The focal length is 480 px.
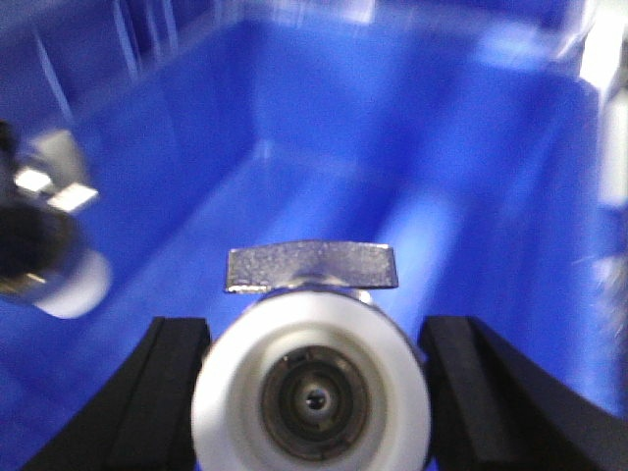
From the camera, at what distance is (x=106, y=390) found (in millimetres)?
84

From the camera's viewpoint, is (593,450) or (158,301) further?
(158,301)

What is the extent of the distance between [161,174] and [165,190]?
0.66 inches

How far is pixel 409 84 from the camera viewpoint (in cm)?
44.1

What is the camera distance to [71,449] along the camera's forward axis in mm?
71

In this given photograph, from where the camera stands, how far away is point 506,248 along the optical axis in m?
0.42

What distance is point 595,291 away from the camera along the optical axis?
22.2 centimetres

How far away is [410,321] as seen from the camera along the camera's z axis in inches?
15.07

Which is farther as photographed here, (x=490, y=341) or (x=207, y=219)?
(x=207, y=219)

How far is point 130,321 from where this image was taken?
378 millimetres

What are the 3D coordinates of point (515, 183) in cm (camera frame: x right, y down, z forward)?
(18.8, -3.3, 45.5)

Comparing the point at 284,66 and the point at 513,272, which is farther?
the point at 284,66

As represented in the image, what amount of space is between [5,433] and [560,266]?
0.35 meters

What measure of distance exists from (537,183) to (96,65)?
1.343 feet

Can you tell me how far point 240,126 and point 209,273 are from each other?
16.8 centimetres

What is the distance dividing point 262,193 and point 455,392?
1.330 feet

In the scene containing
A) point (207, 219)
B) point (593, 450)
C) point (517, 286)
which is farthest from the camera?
point (207, 219)

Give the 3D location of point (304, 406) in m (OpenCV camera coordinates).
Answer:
(-0.002, 0.036, 0.093)

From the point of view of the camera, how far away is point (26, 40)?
1.257 feet

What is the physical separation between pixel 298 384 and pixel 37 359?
29.6 centimetres

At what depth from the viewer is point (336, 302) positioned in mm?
98

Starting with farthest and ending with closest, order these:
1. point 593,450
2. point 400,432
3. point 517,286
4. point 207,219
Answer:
point 207,219
point 517,286
point 400,432
point 593,450

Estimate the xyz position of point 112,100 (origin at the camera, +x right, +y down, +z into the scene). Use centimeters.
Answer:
(-14.1, -8.4, 34.3)
